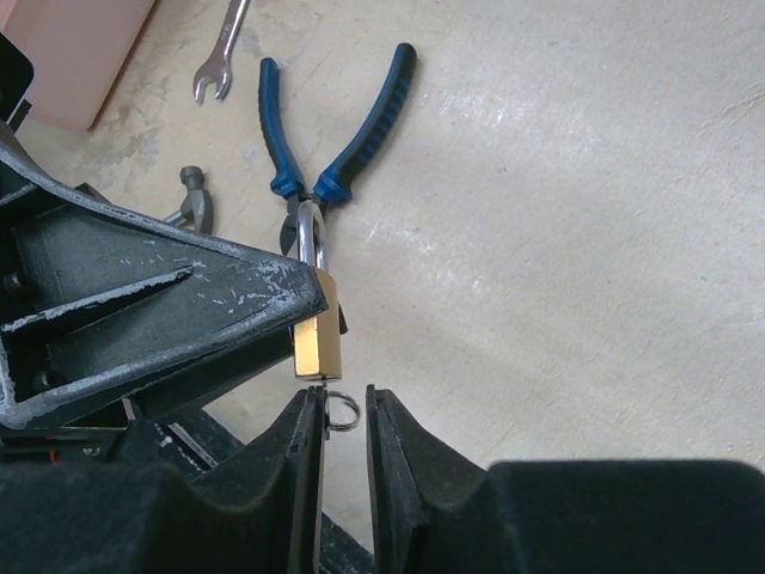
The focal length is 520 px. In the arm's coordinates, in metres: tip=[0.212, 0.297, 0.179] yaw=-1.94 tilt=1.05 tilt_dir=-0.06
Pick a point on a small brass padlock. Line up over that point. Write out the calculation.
Small brass padlock: at (317, 331)
Where the gripper would land: (484, 381)
Offset right in the image ≈ -0.004 m
Offset up in the image ≈ 0.015 m
Image right, in the arm's axes = (cos(yaw), sin(yaw)) = (cos(-1.94), sin(-1.94)) = (-0.361, -0.933)
Image up, in the arm's axes = (-sin(yaw), cos(yaw)) = (0.933, -0.361)
Move = offset right × image right + offset up × image up = -0.004 × (-0.361, -0.933) + 0.015 × (0.933, -0.361) = (0.015, -0.002) m
Goal = tip + move = (0.212, 0.297) + (0.015, -0.002) = (0.227, 0.295) m
Length of the move = √(0.015² + (-0.002)²) = 0.015 m
Already lined up (within 0.02 m)? 0.015 < 0.02, so yes
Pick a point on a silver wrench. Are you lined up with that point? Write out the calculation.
Silver wrench: at (215, 71)
Where the gripper would land: (484, 381)
Offset right in the image ≈ -0.200 m
Offset up in the image ≈ 0.241 m
Image right, in the arm's axes = (cos(yaw), sin(yaw)) = (cos(-1.94), sin(-1.94)) = (-0.361, -0.933)
Image up, in the arm's axes = (-sin(yaw), cos(yaw)) = (0.933, -0.361)
Move = offset right × image right + offset up × image up = -0.200 × (-0.361, -0.933) + 0.241 × (0.933, -0.361) = (0.297, 0.100) m
Goal = tip + move = (0.212, 0.297) + (0.297, 0.100) = (0.509, 0.397) m
Length of the move = √(0.297² + 0.100²) = 0.313 m
Lined up (within 0.02 m)? 0.313 ≥ 0.02, so no
